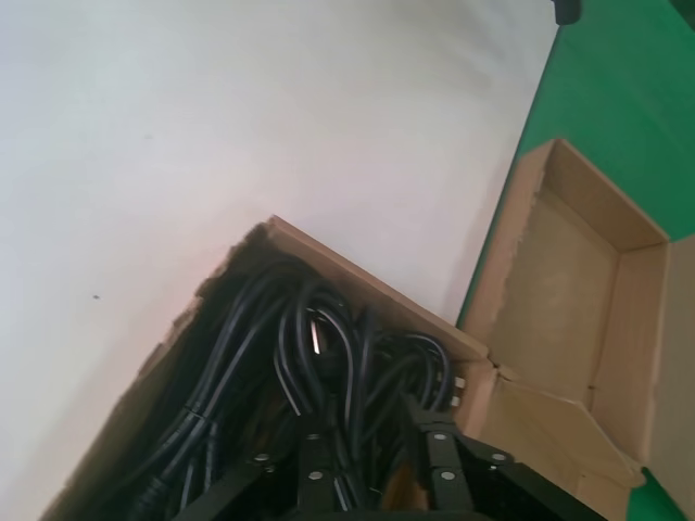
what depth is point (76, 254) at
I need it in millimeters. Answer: Maybe 246 millimeters.
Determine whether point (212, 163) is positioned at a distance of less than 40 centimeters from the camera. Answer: yes
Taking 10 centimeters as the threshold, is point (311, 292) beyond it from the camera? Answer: yes
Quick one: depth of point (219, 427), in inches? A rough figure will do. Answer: The depth is 9 inches.
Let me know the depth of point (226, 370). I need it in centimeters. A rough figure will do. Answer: About 22 centimeters from the camera.
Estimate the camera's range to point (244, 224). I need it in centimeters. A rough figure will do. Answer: 30 centimeters or so.
